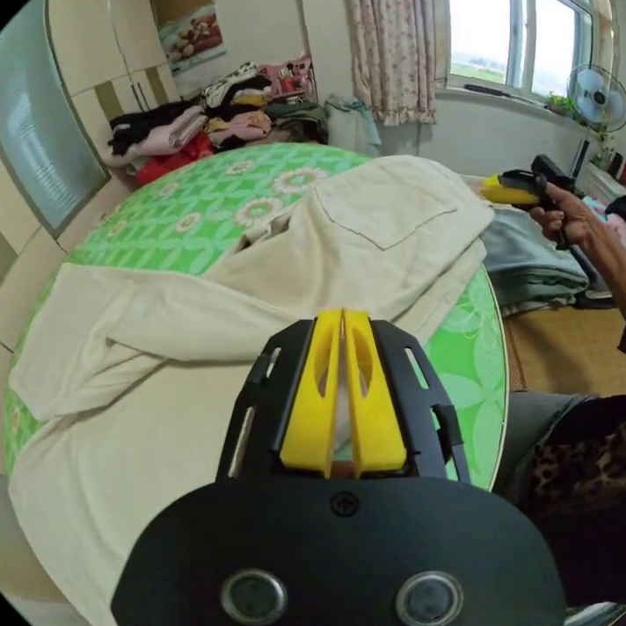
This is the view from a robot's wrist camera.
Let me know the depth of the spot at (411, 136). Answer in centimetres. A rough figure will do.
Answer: around 169 centimetres
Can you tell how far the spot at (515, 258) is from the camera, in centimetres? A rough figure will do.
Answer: around 56 centimetres
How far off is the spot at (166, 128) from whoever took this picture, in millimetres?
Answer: around 939 millimetres
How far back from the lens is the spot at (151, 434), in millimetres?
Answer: around 242 millimetres
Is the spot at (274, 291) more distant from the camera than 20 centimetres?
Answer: yes
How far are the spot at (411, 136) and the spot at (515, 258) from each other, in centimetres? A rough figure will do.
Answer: around 177 centimetres
